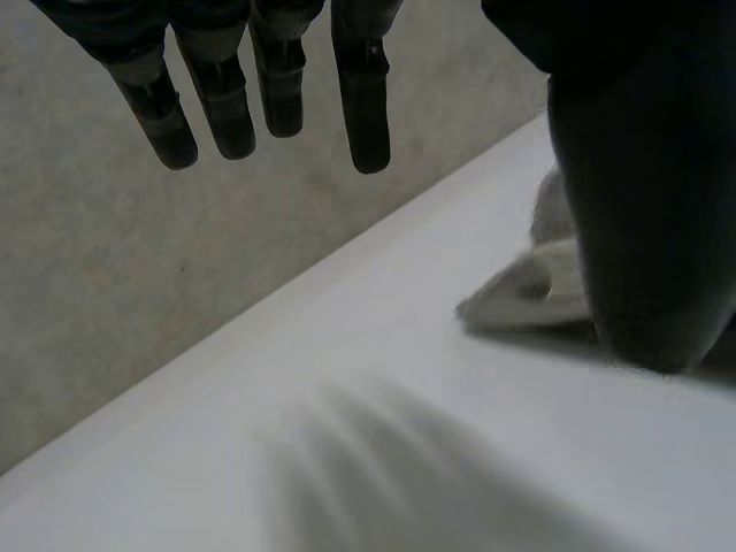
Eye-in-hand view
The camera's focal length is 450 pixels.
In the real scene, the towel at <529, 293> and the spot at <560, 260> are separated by 2.5 cm, point to point.
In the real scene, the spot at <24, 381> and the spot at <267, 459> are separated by 46.9 cm, point to point.
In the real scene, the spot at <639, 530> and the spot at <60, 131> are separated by 67.6 cm, point to point.
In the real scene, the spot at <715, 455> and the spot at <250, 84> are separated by 66.2 cm, point to point.
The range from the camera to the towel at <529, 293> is 24.9 cm.
